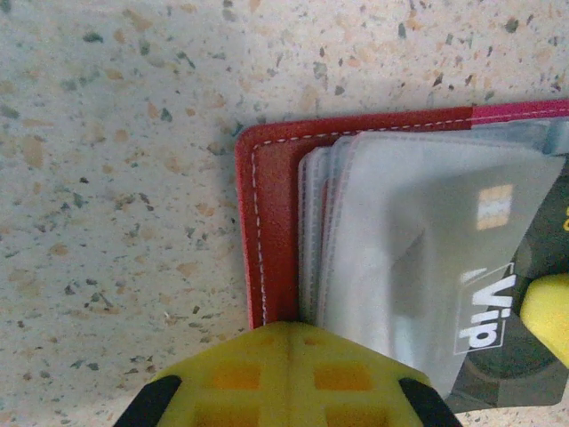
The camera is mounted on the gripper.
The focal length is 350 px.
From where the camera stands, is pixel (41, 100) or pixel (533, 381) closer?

Pixel (41, 100).

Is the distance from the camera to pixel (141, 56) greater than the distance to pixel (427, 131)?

Nope.

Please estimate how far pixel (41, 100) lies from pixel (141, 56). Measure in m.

Approx. 0.02 m.

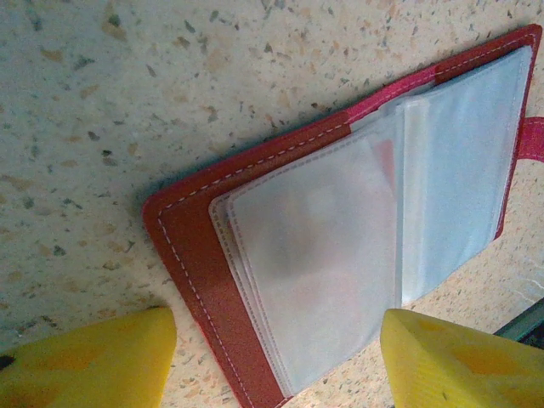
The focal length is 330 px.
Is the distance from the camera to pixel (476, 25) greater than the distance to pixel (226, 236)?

Yep.

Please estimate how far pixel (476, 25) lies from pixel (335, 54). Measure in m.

Approx. 0.06 m.

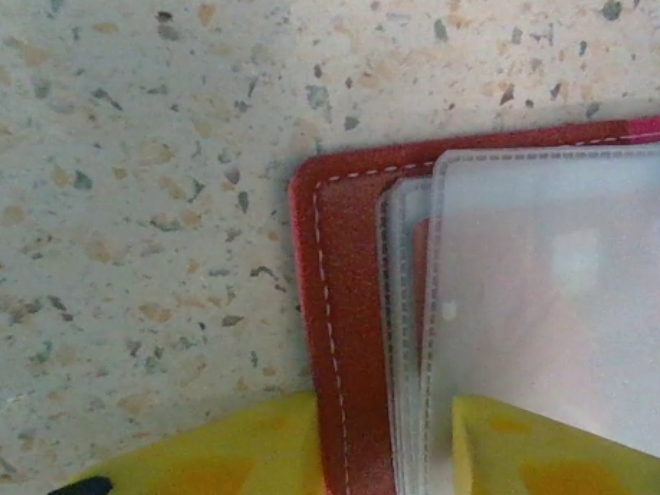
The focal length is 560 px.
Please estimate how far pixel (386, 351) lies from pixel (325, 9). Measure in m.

Approx. 0.05 m.

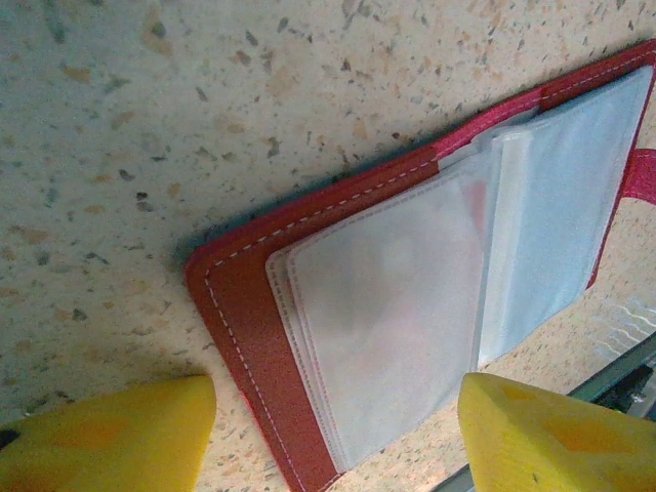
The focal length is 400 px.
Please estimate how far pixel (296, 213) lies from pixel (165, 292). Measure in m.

Approx. 0.03 m.

